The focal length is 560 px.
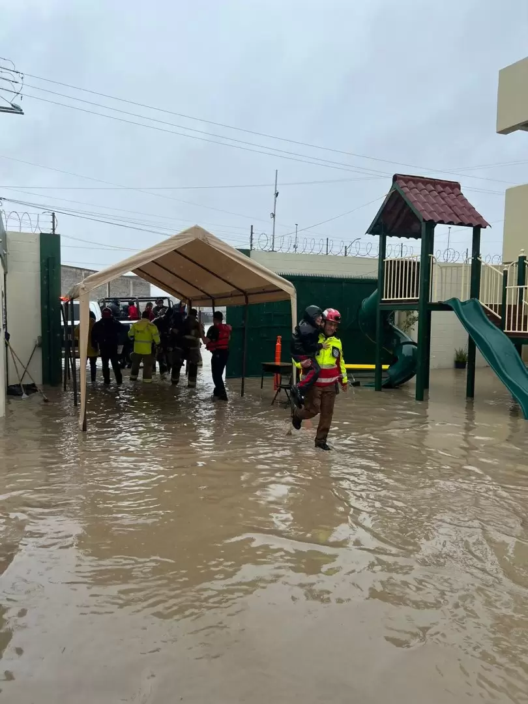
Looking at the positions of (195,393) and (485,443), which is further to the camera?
(195,393)

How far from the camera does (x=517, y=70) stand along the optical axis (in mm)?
16078

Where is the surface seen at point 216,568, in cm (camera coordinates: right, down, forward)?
(-32, 146, 380)

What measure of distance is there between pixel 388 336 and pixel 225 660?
11.5 metres

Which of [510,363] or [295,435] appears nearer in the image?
[295,435]

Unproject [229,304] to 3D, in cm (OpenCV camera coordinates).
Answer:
(-77, -108, 1268)

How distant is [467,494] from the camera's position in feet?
17.8

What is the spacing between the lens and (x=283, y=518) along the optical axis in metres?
4.73

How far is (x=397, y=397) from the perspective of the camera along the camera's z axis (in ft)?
38.9

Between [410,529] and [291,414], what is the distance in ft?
16.2

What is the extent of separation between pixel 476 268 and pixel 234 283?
15.8 feet

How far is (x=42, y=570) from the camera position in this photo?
3.76 m

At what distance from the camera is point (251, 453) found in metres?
6.90

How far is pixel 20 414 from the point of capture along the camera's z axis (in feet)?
30.1

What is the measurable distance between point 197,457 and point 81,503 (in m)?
1.87

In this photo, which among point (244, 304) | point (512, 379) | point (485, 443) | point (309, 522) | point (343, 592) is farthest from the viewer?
point (244, 304)

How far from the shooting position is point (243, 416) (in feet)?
30.6

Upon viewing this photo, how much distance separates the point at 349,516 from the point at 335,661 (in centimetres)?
202

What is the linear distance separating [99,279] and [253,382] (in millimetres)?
6655

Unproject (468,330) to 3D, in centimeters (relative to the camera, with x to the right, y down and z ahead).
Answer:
(368, -38, 1018)

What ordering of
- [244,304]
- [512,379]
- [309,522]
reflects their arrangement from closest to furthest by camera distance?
[309,522] < [512,379] < [244,304]

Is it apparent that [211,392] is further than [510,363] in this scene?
Yes

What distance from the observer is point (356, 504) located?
16.8 feet
